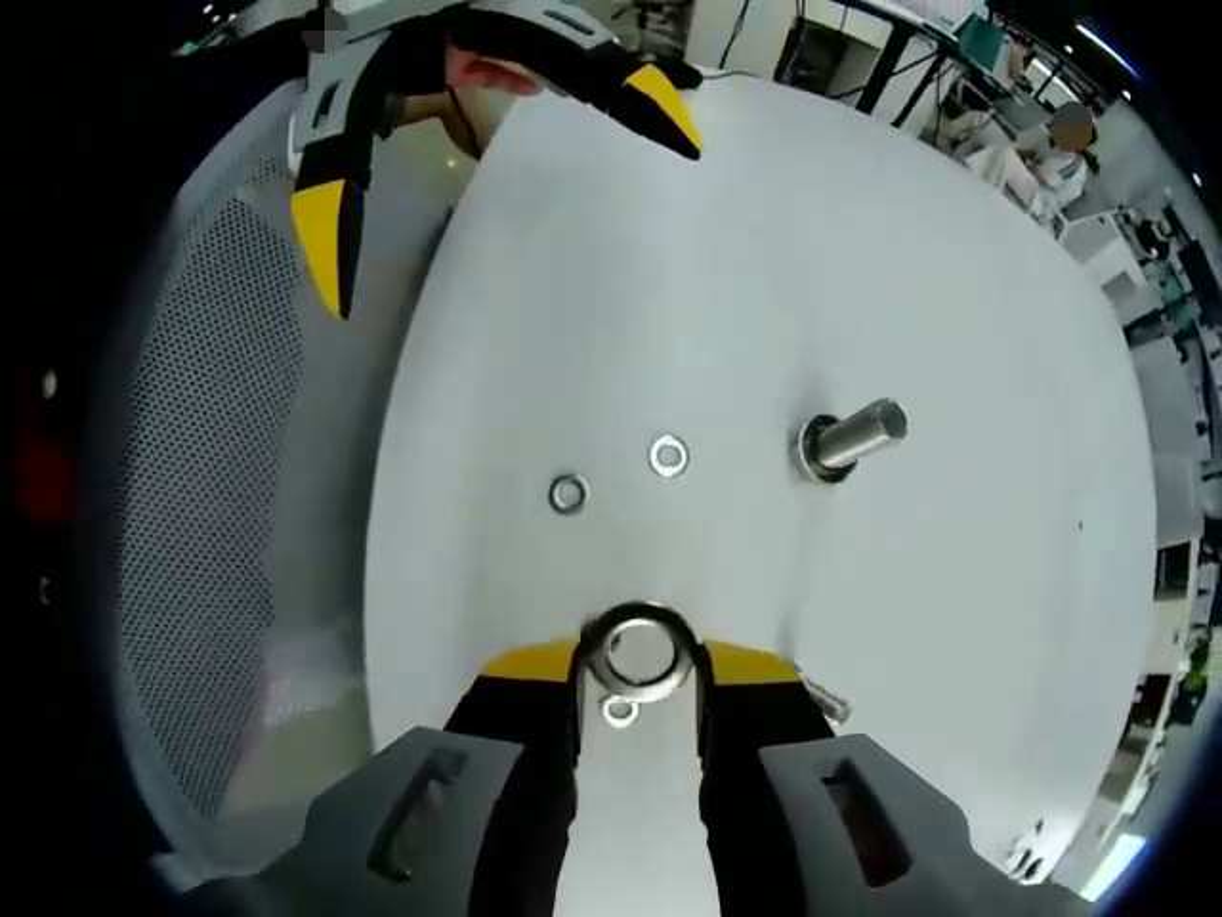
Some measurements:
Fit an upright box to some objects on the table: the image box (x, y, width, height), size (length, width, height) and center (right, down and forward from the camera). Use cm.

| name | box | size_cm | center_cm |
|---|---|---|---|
| metal bolt | [796, 399, 111, 82] | [3.1, 2.5, 6.7] | [10.2, -0.9, 16.2] |

